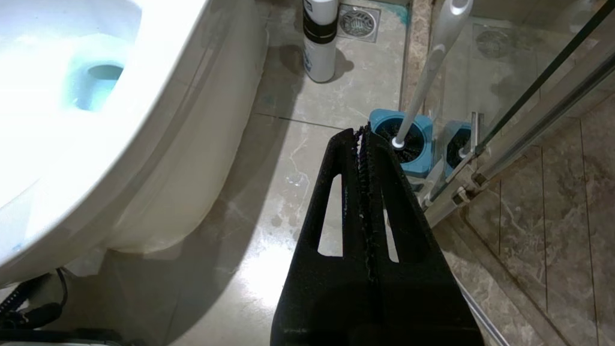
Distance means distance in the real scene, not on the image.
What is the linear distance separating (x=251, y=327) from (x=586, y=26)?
0.616 meters

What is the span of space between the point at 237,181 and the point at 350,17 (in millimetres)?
481

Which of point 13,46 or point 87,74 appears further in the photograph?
point 87,74

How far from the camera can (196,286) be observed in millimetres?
686

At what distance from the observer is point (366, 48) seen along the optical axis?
87.7cm

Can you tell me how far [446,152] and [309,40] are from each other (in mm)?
364

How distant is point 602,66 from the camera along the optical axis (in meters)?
0.223

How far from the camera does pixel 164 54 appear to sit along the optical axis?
14.55 inches

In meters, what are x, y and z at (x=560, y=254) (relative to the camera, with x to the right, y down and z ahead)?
(0.464, 0.150, 0.693)

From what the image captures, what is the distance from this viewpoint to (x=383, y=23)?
90.1cm

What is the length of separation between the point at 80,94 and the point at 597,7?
0.621 metres

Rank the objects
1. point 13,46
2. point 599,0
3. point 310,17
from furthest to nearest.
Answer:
point 310,17 → point 13,46 → point 599,0

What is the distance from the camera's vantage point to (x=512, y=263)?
2.238 ft

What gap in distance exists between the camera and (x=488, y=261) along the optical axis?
690mm

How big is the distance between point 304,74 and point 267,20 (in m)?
0.174

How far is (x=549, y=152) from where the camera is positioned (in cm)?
76.7

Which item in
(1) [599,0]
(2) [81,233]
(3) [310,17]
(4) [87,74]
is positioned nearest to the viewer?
(1) [599,0]

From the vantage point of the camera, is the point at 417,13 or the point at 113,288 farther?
the point at 417,13

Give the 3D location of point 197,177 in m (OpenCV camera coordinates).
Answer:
(-0.182, 0.007, 0.641)

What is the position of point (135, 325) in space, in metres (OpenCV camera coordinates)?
(-0.293, 0.258, 0.664)

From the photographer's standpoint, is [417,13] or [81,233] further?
[417,13]

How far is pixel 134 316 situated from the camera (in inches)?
26.36

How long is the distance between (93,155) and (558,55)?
14.70 inches
